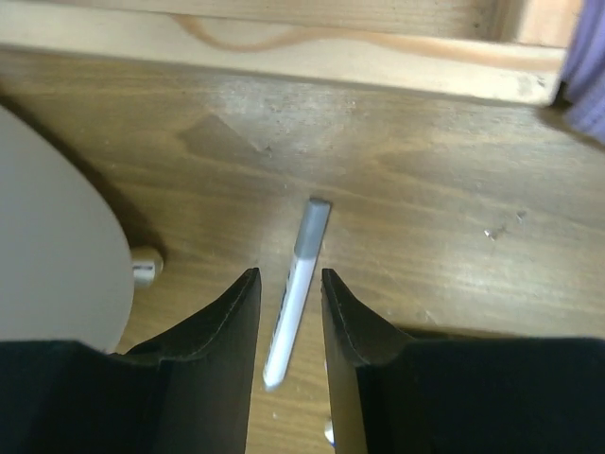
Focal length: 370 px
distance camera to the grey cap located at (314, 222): 190 mm.
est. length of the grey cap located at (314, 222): 32 mm.
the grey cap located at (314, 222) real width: 12 mm.
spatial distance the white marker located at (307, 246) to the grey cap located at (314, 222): 13 mm.
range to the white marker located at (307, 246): 194 mm.
